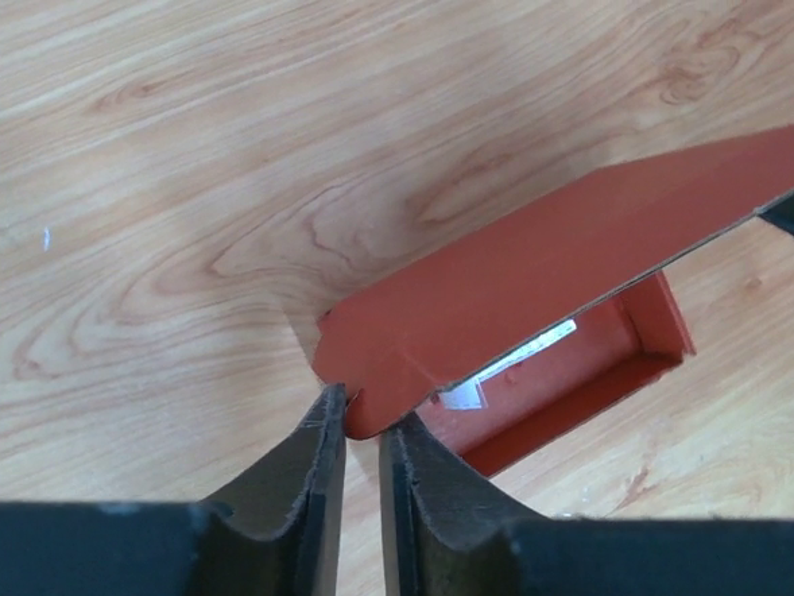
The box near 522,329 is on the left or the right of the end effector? right
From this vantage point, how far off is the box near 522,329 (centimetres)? 12.5 cm
